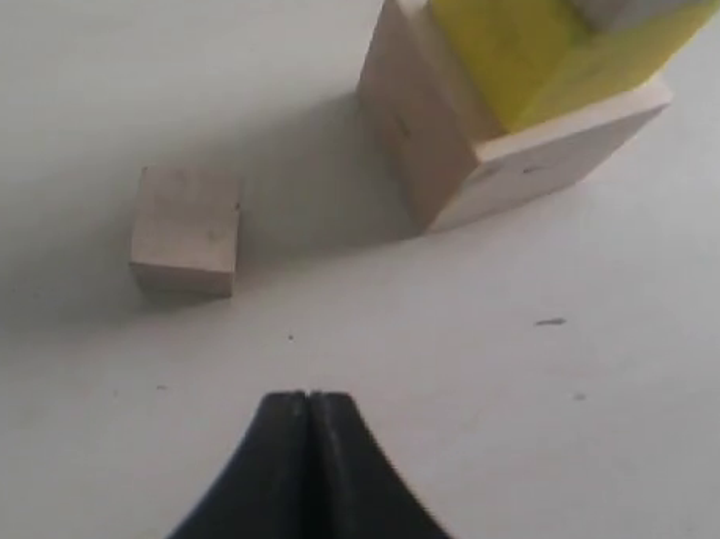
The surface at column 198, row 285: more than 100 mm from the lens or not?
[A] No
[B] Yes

B

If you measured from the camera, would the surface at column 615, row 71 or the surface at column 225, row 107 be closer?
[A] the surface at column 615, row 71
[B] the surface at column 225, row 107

A

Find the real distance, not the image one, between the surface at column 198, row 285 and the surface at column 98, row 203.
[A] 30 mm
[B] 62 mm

B

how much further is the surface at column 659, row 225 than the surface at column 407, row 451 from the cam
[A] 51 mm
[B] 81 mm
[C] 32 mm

A

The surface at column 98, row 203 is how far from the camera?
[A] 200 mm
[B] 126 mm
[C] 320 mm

C

